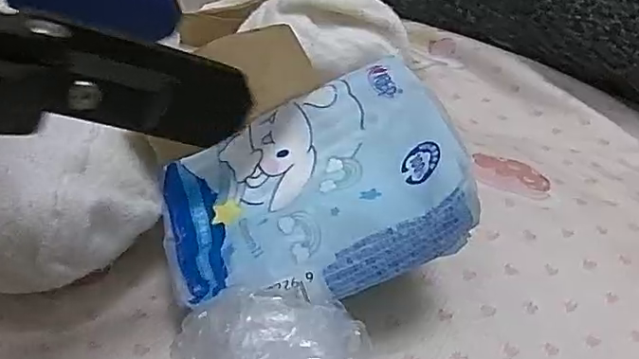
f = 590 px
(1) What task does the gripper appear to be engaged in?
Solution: It appears to be reaching for or handling a soft package.
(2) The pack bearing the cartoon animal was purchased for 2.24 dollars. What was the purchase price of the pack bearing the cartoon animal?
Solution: 2.24 dollars
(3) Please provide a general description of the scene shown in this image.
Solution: A light blue soft package decorated with a cartoon animal, rainbows and a yellow star lies on a pale pink patterned fabric. Crumpled clear plastic is in front of it, while white plush-looking items and a brown object are beside and behind it. A dark gripper jaw extends into the view from the left.
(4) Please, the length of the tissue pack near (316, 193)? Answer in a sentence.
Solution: I'd say 7.5 centimeters.
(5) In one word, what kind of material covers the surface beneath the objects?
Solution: Fabric
